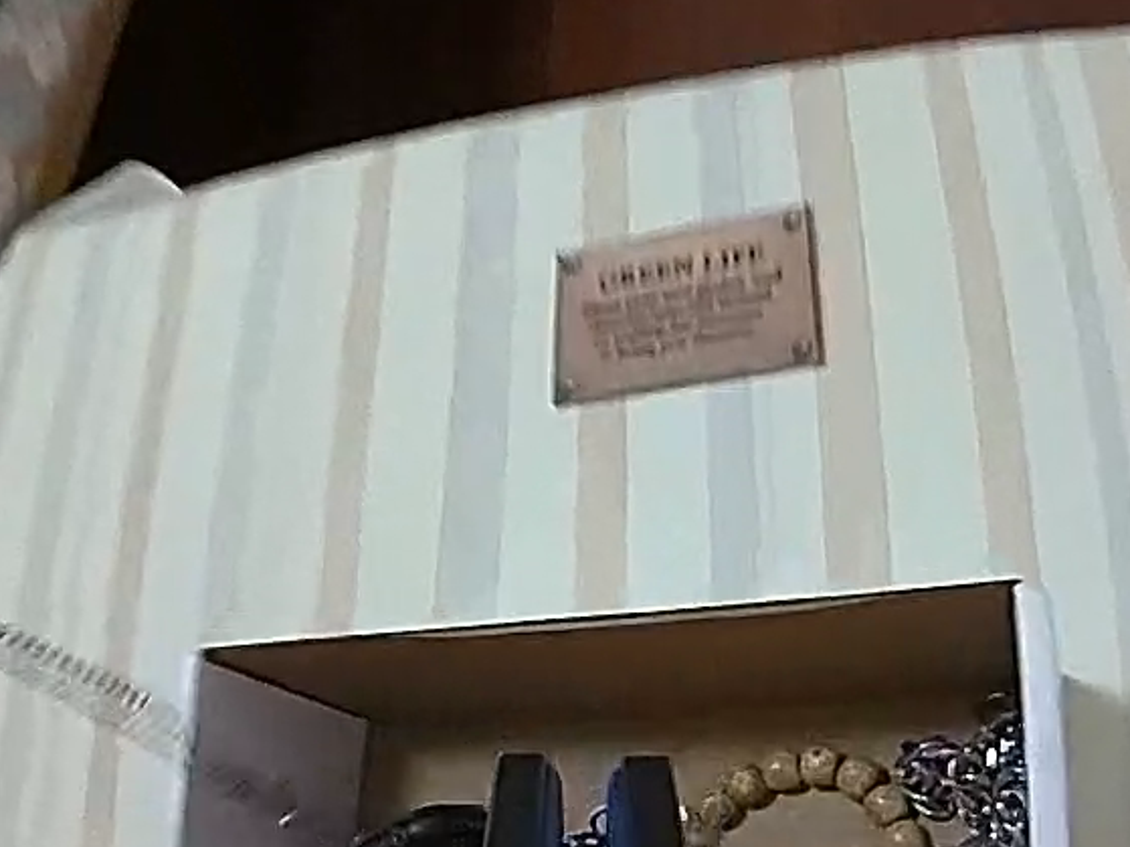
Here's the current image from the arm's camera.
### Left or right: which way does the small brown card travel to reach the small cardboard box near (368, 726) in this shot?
left

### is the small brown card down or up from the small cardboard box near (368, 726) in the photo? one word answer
up

